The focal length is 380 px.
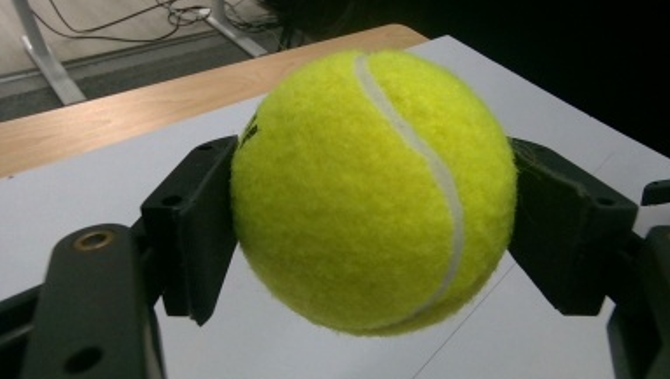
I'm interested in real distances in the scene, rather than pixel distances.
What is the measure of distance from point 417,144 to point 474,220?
20mm

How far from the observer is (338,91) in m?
0.08

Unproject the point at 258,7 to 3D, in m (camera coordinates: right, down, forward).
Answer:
(-0.453, -1.071, 2.256)

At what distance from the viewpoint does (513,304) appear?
28.5cm

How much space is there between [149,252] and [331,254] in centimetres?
3.7

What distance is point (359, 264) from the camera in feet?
0.25

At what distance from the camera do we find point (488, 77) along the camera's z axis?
54.4cm

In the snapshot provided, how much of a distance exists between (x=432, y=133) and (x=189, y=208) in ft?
0.17

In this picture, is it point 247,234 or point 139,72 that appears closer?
point 247,234

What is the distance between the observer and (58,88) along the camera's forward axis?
54.87 inches

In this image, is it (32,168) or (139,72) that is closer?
(32,168)

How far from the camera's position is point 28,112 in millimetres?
1341

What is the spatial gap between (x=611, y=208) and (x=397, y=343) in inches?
7.93

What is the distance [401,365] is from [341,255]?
195 millimetres

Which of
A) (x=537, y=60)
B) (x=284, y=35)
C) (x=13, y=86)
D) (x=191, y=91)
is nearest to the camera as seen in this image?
(x=191, y=91)

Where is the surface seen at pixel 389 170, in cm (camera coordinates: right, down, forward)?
(1.0, -0.4, 7.3)

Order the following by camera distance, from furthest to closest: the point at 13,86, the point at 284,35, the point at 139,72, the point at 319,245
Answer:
the point at 284,35
the point at 139,72
the point at 13,86
the point at 319,245

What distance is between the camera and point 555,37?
95.4 centimetres

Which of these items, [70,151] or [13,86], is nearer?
[70,151]

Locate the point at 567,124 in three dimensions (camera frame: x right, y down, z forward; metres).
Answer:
(0.303, -0.084, 0.487)

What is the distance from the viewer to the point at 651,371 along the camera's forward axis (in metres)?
0.06

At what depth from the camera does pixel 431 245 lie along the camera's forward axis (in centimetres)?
7.4

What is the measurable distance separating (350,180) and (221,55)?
197.0 cm
